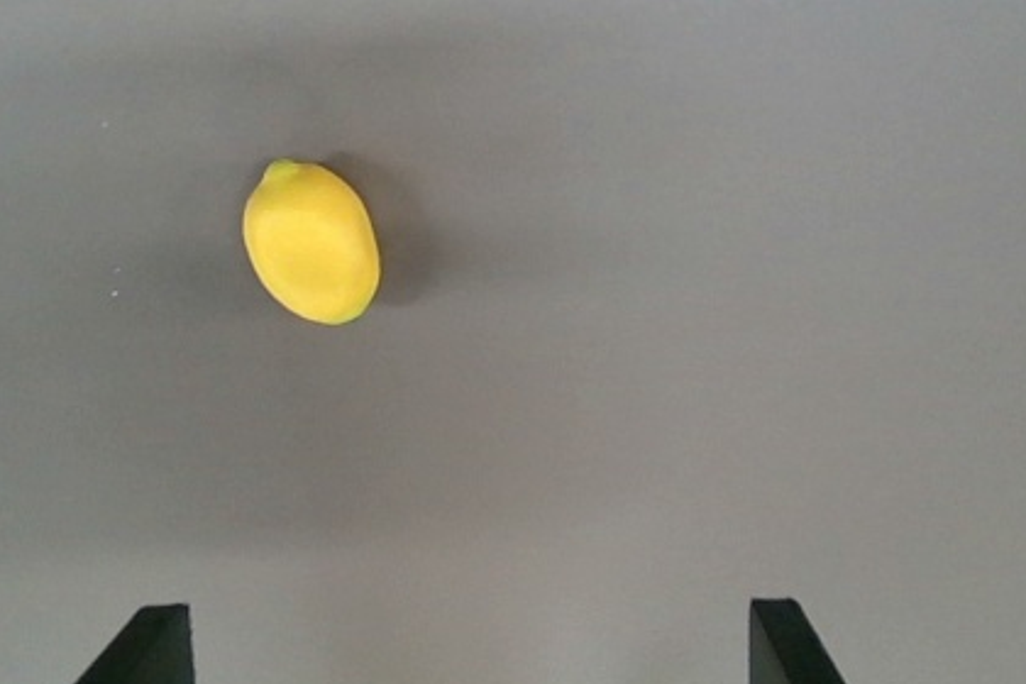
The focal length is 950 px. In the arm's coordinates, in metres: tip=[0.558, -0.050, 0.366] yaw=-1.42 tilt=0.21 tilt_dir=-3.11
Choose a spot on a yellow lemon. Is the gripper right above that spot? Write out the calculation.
Yellow lemon: pixel (313, 252)
Going straight down, the gripper lands at: (523, 168)
Error right in the image: about -0.105 m
Error up in the image: about -0.032 m
Image right, in the arm's axes = (cos(yaw), sin(yaw)) = (cos(-1.42), sin(-1.42)) = (0.150, -0.989)
Image up, in the arm's axes = (-sin(yaw), cos(yaw)) = (0.989, 0.150)
Move = error right * image right + error up * image up = -0.105 * (0.150, -0.989) + (-0.032) * (0.989, 0.150) = (-0.047, 0.099) m
New position = tip + move = (0.558, -0.050) + (-0.047, 0.099) = (0.511, 0.049) m
Distance to move = sqrt((-0.047)^2 + 0.099^2) = 0.110 m
Lined up (within 0.02 m)? 0.110 >= 0.02, so no
